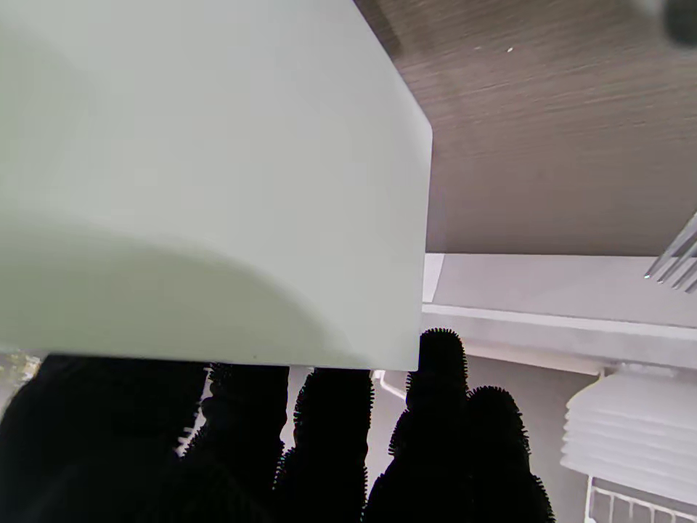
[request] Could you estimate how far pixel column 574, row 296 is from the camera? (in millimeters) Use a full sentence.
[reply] From the viewpoint of this photo, pixel column 574, row 296 is 354 mm away.
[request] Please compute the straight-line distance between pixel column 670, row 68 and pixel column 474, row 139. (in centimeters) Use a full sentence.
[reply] Measured in 3D, the distance from pixel column 670, row 68 to pixel column 474, row 139 is 8.4 cm.
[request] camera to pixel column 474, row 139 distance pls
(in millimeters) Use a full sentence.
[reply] Along the camera's viewing axis, pixel column 474, row 139 is 227 mm out.
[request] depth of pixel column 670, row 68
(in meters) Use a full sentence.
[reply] From where the picture was taken, pixel column 670, row 68 is about 0.162 m away.
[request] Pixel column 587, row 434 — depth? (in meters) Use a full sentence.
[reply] In this image, the depth of pixel column 587, row 434 is roughly 0.301 m.
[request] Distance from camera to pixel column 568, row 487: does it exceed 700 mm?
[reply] no
